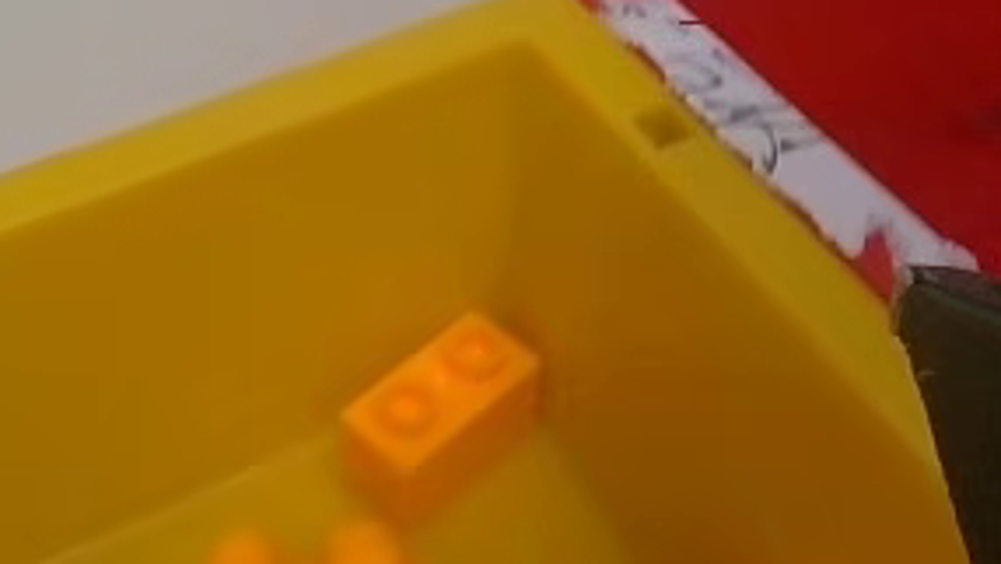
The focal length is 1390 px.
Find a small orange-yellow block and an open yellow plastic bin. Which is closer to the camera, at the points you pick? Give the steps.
Small orange-yellow block: at (446, 401), depth ≈ 20.9 cm
Open yellow plastic bin: at (659, 260), depth ≈ 17.5 cm
Compare the depths: 17.5 < 20.9
Answer: open yellow plastic bin
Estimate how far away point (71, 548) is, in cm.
21.2
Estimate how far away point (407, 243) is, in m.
0.20
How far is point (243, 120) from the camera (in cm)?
18.3
